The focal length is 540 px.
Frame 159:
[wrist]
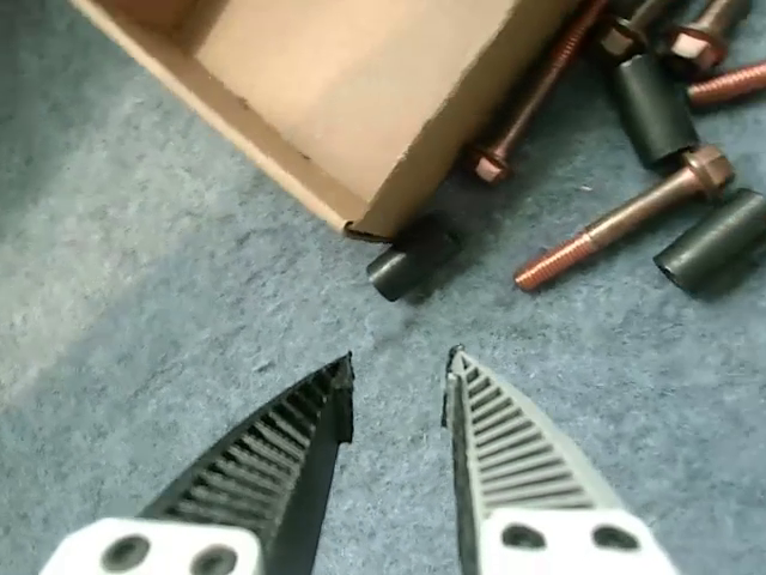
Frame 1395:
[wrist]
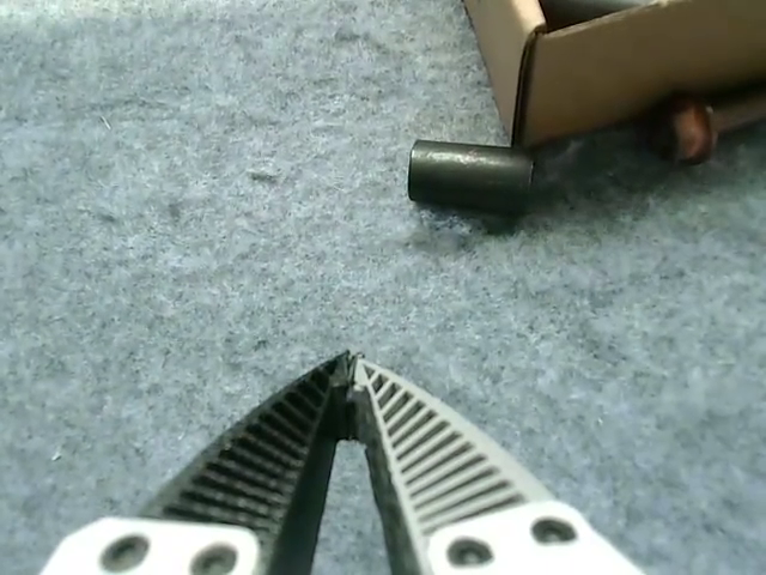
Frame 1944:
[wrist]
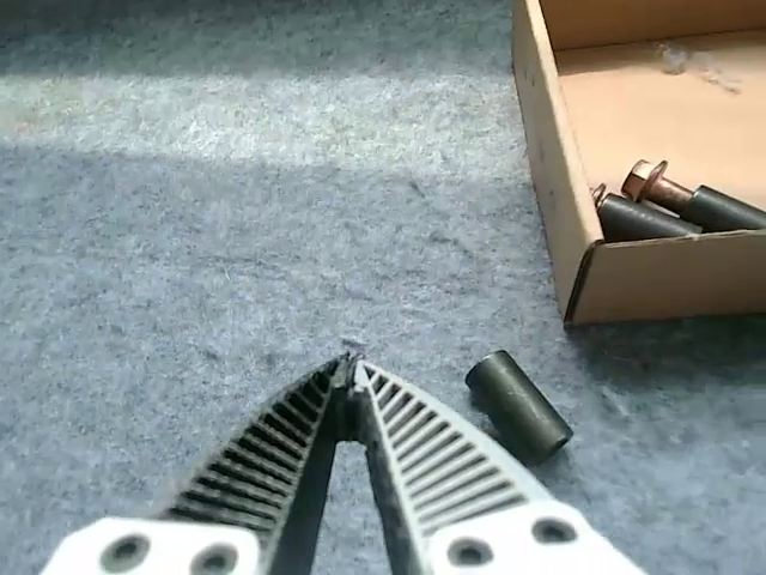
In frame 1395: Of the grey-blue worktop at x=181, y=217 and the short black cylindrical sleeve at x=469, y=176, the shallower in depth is the short black cylindrical sleeve.
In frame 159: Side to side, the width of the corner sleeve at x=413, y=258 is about 0.02m.
